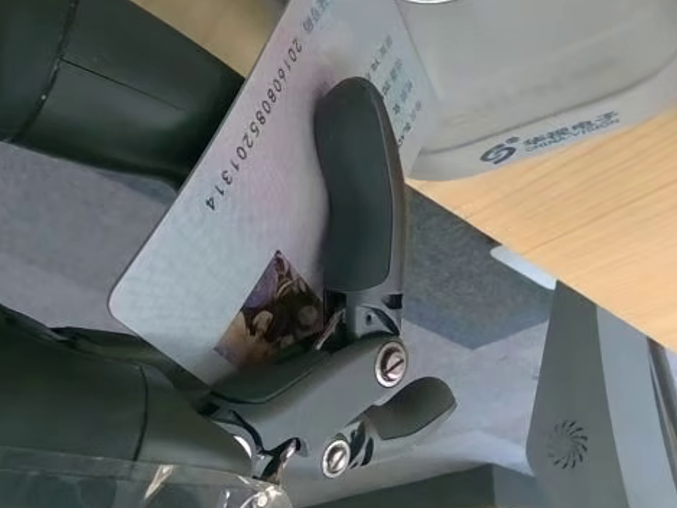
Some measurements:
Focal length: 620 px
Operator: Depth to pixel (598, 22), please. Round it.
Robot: 0.13 m.
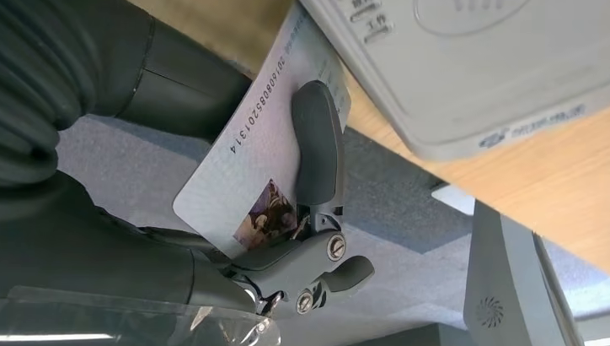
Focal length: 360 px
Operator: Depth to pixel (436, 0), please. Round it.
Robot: 0.10 m.
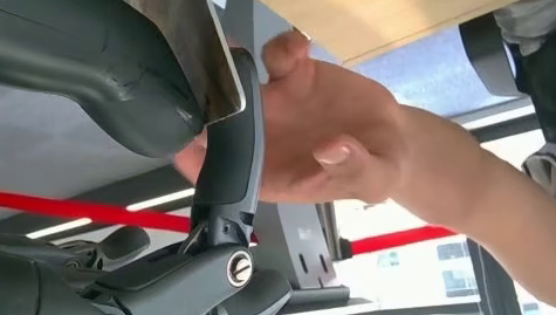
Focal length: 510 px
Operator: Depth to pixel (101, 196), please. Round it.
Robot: 3.88 m.
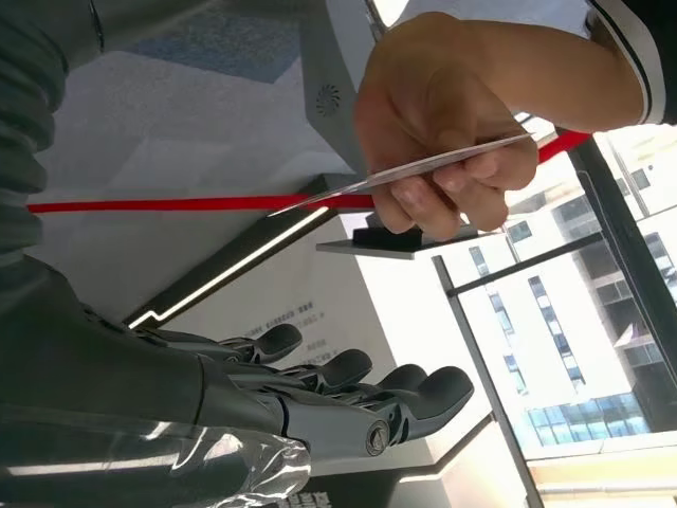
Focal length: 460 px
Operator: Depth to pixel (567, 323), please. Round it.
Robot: 3.49 m.
